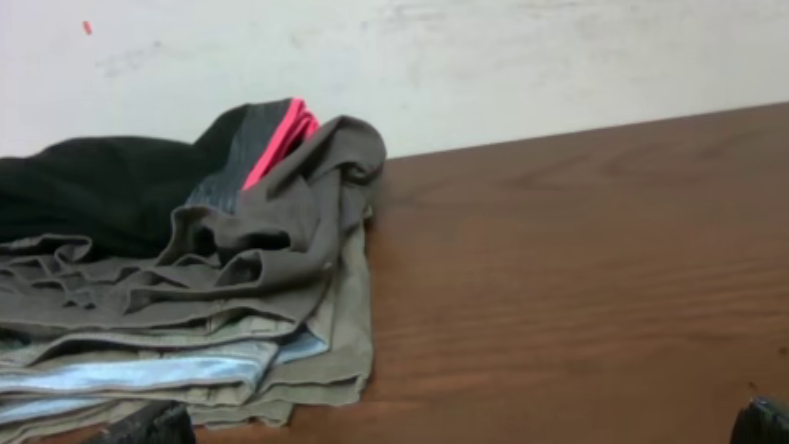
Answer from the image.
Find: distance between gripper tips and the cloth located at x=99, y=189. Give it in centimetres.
~39.8 cm.
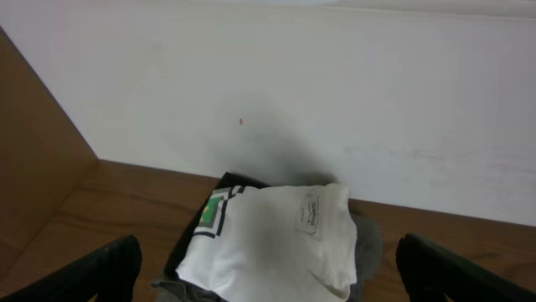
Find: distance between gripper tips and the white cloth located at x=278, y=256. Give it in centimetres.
~27.0 cm.
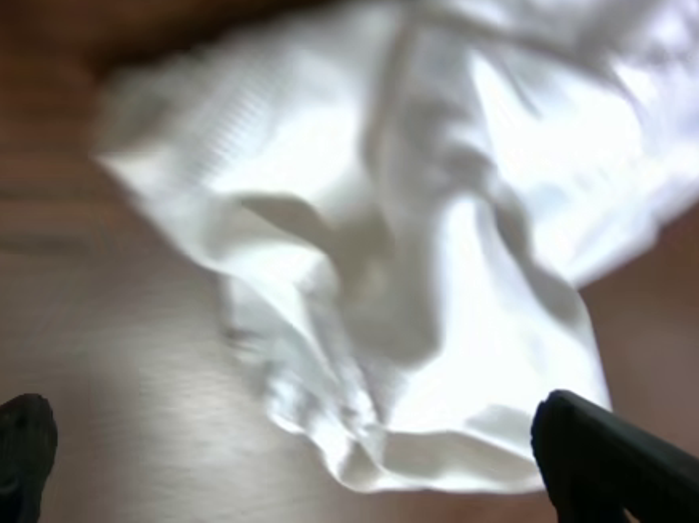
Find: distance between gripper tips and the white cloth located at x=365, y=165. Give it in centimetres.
~13.3 cm.
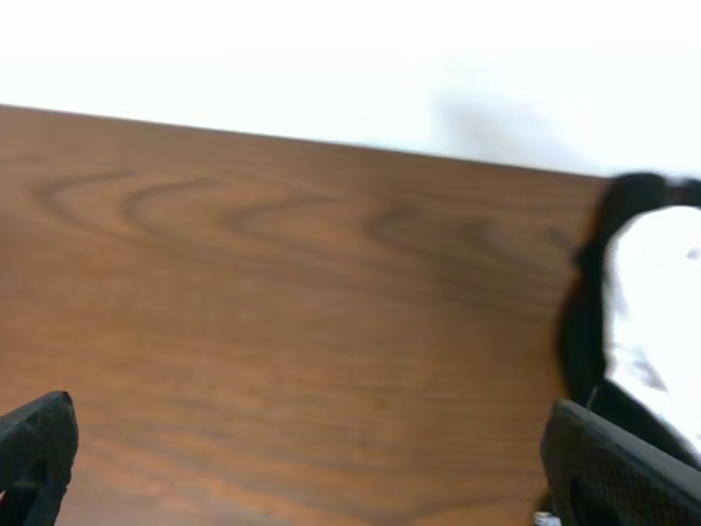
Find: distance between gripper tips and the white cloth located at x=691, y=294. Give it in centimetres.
~42.1 cm.
